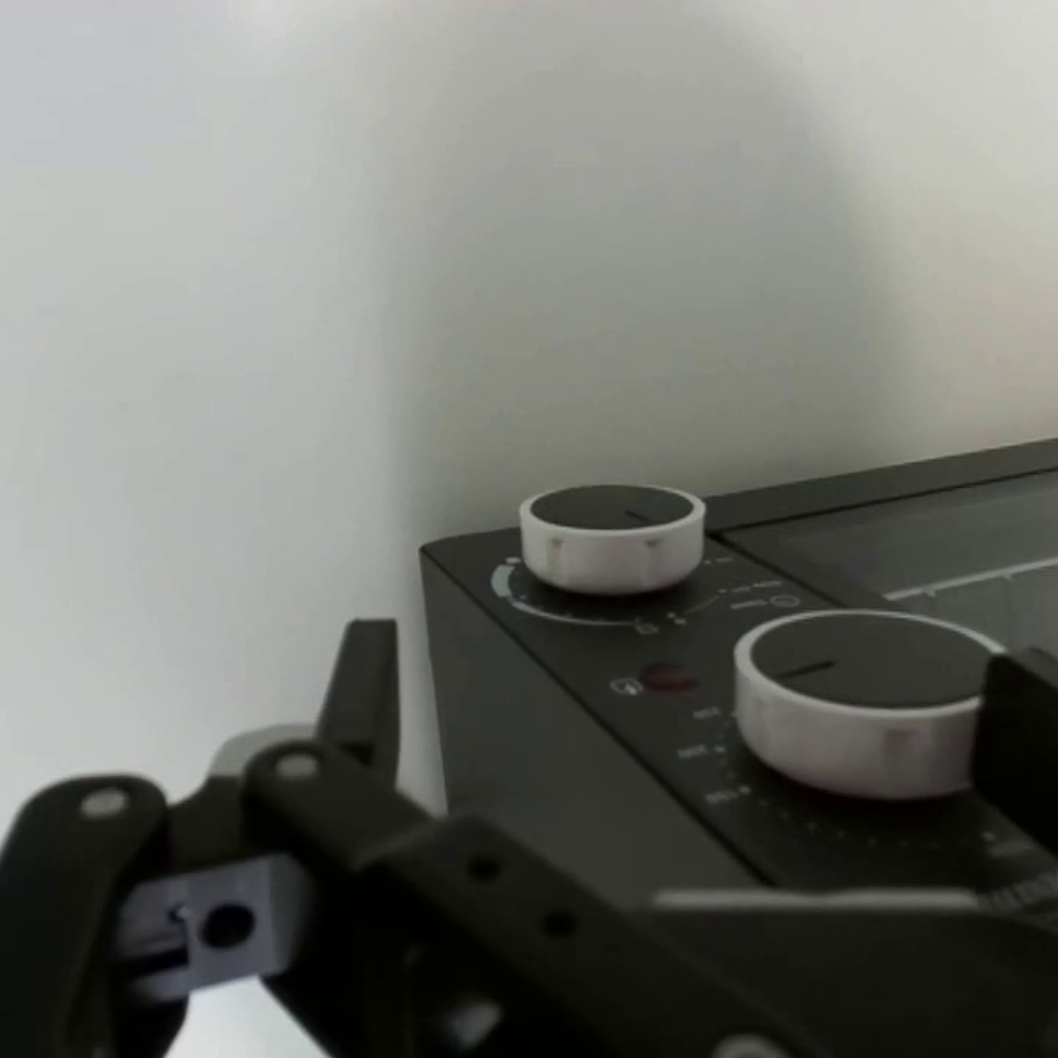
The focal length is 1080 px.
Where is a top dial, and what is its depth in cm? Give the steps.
Position in the image: (609, 534)
Edge pixels: (522, 540), (701, 540)
Size in the image = 701 − 522 = 179 px
True size ≈ 3.9 cm
Depth = focal length × true size ÷ size in the image = 1080 × 3.9 ÷ 179 = 23.5 cm
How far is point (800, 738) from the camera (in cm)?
16.0
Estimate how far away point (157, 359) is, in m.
0.274
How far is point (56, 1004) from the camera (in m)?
0.082
